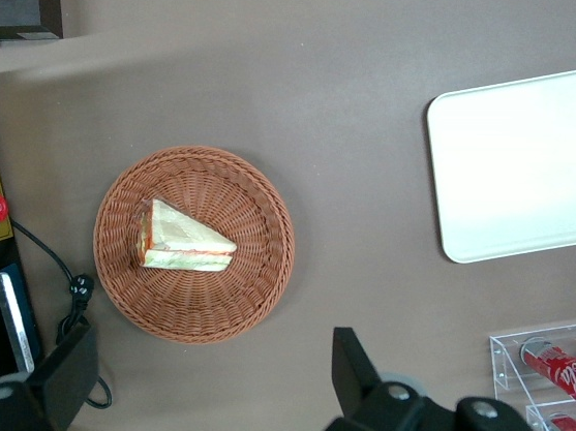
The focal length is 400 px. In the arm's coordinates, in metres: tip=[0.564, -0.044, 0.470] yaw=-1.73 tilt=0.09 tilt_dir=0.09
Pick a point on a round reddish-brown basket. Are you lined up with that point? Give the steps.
Round reddish-brown basket: pixel (255, 211)
Going straight down, the gripper lands at: (245, 216)
Offset right in the image ≈ 0.016 m
Offset up in the image ≈ 0.007 m
Image right, in the arm's axes = (cos(yaw), sin(yaw)) = (cos(-1.73), sin(-1.73)) = (-0.159, -0.987)
Image up, in the arm's axes = (-sin(yaw), cos(yaw)) = (0.987, -0.159)
Move = offset right · image right + offset up · image up = 0.016 · (-0.159, -0.987) + 0.007 · (0.987, -0.159) = (0.004, -0.017) m
New position = tip + move = (0.564, -0.044) + (0.004, -0.017) = (0.568, -0.061) m
Distance to move = √(0.004² + (-0.017)²) = 0.017 m
Lined up (within 0.02 m)? 0.017 < 0.02, so yes
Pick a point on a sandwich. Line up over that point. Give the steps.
Sandwich: pixel (181, 240)
Going straight down, the gripper lands at: (245, 216)
Offset right in the image ≈ -0.082 m
Offset up in the image ≈ -0.023 m
Image right, in the arm's axes = (cos(yaw), sin(yaw)) = (cos(-1.73), sin(-1.73)) = (-0.159, -0.987)
Image up, in the arm's axes = (-sin(yaw), cos(yaw)) = (0.987, -0.159)
Move = offset right · image right + offset up · image up = -0.082 · (-0.159, -0.987) + (-0.023) · (0.987, -0.159) = (-0.010, 0.085) m
New position = tip + move = (0.564, -0.044) + (-0.010, 0.085) = (0.554, 0.041) m
Distance to move = √((-0.010)² + 0.085²) = 0.086 m
Lined up before the move (within 0.02 m)? 0.086 ≥ 0.02, so no
